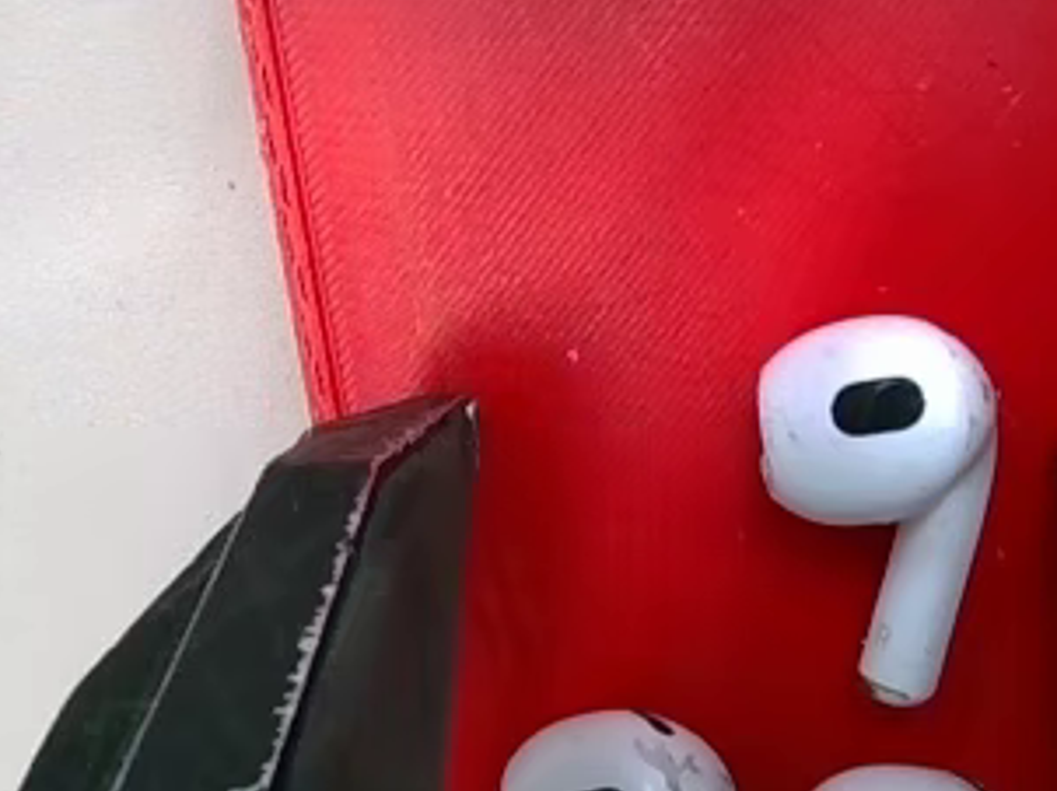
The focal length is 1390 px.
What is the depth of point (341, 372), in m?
0.113
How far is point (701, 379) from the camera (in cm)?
11.1
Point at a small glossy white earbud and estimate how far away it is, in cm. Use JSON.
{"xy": [880, 414], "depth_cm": 10.2}
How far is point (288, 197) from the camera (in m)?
0.111
